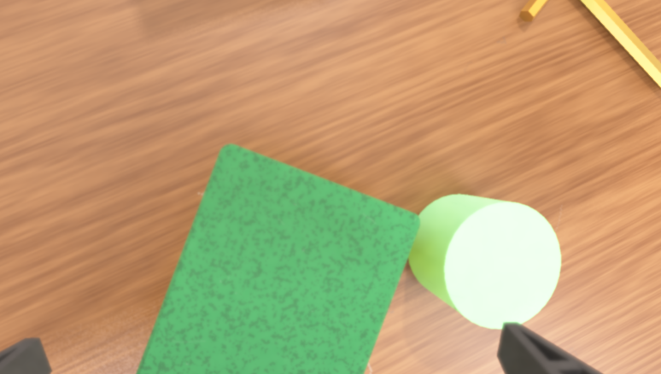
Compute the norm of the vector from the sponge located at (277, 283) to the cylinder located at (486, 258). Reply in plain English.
approx 6 cm
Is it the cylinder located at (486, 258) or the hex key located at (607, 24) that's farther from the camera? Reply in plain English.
I'd go with the hex key.
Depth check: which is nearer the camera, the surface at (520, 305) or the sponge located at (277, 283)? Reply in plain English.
Going with the sponge located at (277, 283).
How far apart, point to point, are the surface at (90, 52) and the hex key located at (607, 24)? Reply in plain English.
About 18 cm, straight-line.
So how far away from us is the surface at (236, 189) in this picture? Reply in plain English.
Estimated at 10 cm.
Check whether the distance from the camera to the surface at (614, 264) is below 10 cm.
No
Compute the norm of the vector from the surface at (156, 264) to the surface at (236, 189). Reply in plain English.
My estimate is 5 cm.
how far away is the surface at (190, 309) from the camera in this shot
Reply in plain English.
It's roughly 10 cm from the lens.
